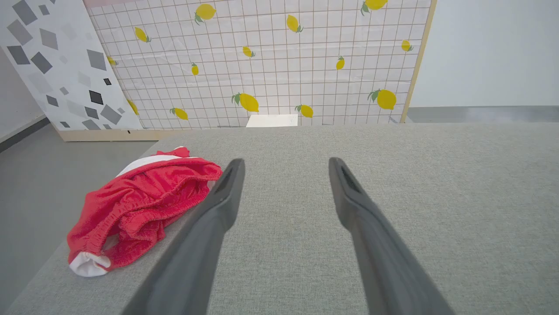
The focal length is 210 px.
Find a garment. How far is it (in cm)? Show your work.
Location: (160, 186)
Edge pixels: (115, 178), (161, 239)
Apparent size = sqrt((161 - 115)**2 + (239 - 178)**2) = 76 px
Actual size ~ 9.1 cm
Distance from the camera = focal length * actual size / apparent size = 210 * 9.1 / 76 = 25.1 cm
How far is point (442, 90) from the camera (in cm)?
102.6
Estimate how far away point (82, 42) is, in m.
0.852
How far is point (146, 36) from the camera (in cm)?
83.0
